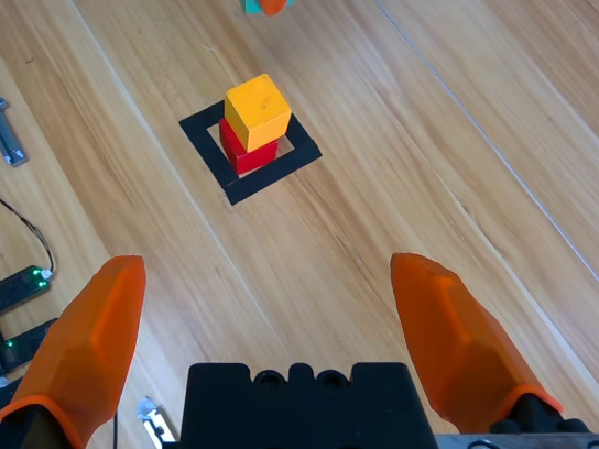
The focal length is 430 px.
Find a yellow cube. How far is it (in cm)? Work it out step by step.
Location: (258, 112)
Edges: (243, 84), (272, 141)
Apparent size = √((272 - 243)² + (141 - 84)²) = 64 px
Real size ≈ 5.1 cm
Depth = focal length · real size / apparent size = 430 · 5.1 / 64 = 34.3 cm
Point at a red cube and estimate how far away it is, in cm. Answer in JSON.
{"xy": [243, 162], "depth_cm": 39.2}
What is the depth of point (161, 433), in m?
0.347
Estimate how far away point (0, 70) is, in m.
0.430
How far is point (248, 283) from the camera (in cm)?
38.8
